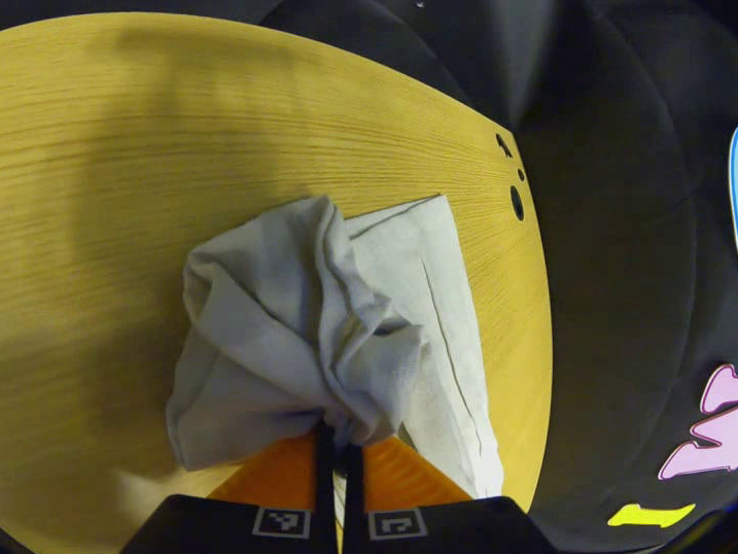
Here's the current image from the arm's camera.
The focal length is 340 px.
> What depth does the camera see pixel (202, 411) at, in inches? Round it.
Around 3 in.
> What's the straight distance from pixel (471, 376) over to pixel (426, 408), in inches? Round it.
Around 3 in.
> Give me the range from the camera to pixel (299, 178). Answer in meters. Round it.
Around 0.13 m.
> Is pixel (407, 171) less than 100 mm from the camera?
No.
